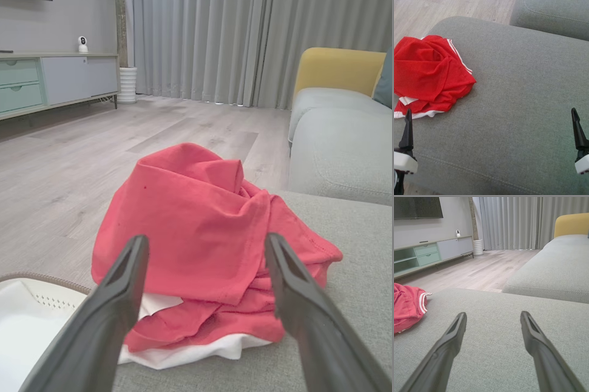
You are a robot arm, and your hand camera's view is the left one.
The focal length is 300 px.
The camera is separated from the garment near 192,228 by 0.24 m.
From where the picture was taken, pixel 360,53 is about 2.56 m away.
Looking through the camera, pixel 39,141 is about 1.98 m away.
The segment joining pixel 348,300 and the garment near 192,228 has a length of 0.17 m.
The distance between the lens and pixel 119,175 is 1.52 m.
